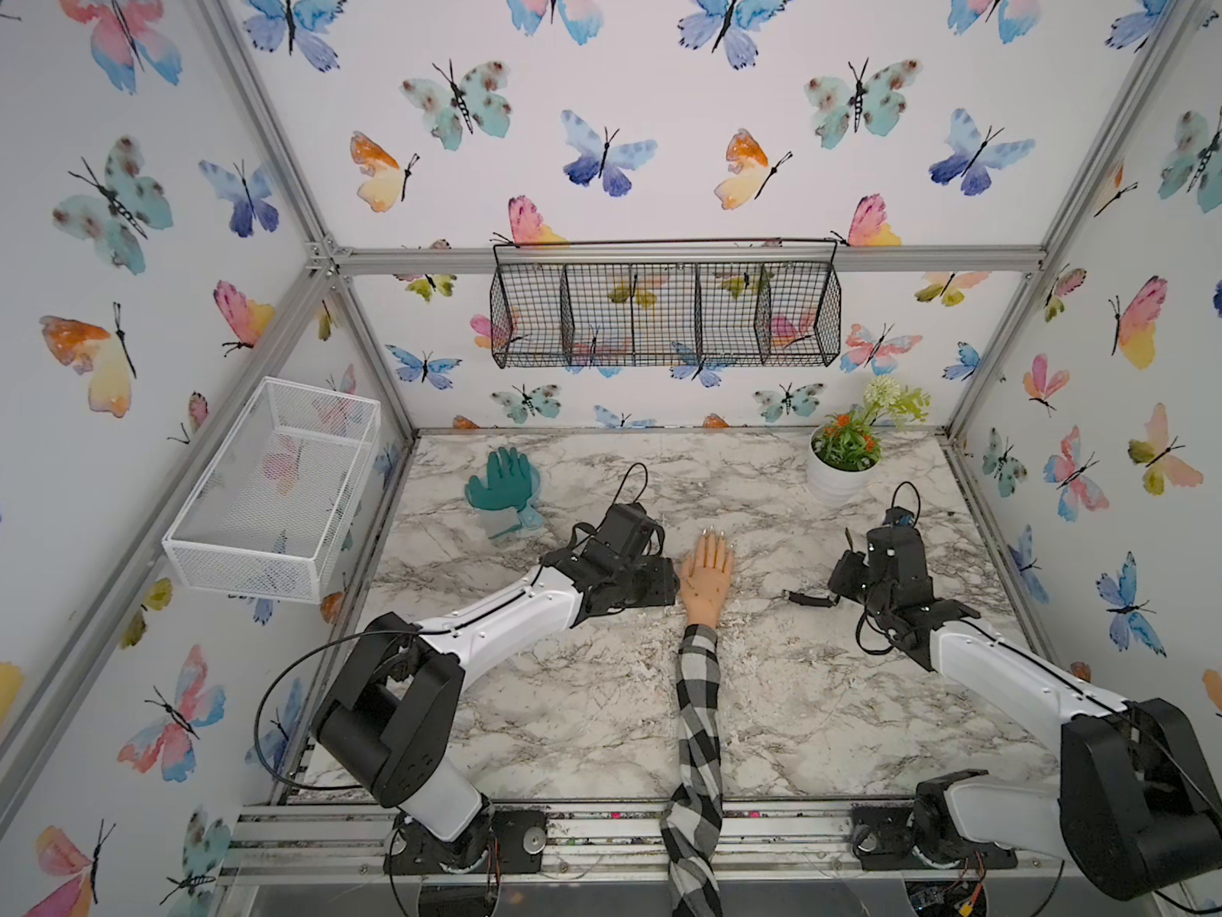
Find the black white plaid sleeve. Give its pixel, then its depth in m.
(699, 796), 0.745 m
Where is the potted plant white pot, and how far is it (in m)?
(845, 448), 0.998 m
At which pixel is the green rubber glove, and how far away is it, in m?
(514, 481), 1.141 m
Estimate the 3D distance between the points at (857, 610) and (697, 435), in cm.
48.1
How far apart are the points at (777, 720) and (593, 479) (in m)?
0.56
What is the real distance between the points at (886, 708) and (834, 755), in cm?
11.2
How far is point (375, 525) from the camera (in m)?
1.15
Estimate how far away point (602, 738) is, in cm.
84.2
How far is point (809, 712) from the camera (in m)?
0.86
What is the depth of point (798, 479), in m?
1.16
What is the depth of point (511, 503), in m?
1.08
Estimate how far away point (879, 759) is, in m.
0.82
